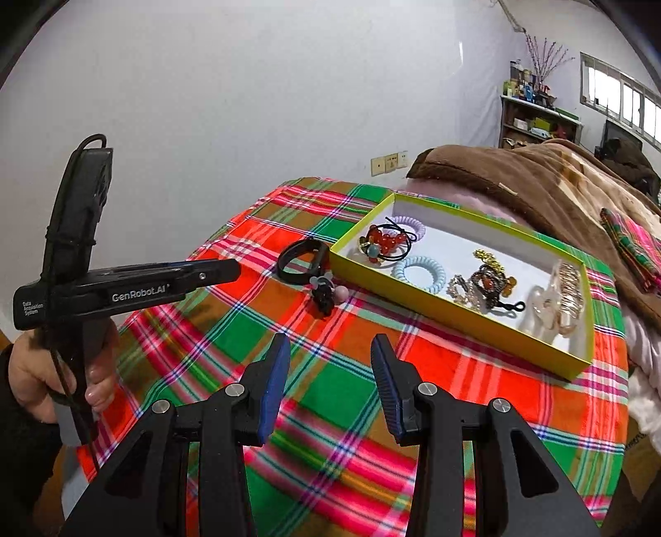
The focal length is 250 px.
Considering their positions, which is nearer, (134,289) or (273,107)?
(134,289)

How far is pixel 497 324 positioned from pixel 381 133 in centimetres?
113.3

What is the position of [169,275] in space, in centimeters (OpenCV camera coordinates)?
(-8.9, -0.1, 12.2)

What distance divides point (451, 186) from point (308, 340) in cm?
39.2

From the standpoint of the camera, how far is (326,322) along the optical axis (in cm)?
22.9

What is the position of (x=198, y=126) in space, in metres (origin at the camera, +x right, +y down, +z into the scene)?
(-0.418, -0.484, 0.630)

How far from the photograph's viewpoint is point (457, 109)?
1175mm

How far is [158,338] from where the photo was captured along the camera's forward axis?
231mm

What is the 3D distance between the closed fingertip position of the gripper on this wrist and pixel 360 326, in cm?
9.5

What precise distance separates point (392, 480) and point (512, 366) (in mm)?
134

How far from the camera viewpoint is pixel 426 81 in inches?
37.90

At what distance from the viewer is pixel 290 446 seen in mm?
151

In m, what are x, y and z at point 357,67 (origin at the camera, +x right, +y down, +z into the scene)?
(0.120, -0.866, 0.781)

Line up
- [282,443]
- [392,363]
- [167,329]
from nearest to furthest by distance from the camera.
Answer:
[392,363]
[282,443]
[167,329]

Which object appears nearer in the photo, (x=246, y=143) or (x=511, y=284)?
(x=511, y=284)

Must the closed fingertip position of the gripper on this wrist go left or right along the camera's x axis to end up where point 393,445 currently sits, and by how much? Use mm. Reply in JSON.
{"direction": "right", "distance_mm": 44}

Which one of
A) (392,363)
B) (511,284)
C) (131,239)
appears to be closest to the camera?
(392,363)

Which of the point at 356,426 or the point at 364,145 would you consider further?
the point at 364,145

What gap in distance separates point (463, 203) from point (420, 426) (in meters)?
0.430

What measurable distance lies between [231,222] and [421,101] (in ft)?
4.036

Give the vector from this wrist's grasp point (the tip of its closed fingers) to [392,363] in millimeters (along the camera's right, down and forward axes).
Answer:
(24, -3, -35)

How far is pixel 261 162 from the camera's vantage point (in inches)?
33.02

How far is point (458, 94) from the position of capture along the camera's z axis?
43.90 inches

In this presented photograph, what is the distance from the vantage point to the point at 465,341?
191 mm

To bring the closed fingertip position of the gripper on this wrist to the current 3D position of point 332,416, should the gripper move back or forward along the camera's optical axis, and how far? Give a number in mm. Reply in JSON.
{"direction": "forward", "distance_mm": 36}

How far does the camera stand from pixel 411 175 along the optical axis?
49.2cm

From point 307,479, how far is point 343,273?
18.9 centimetres
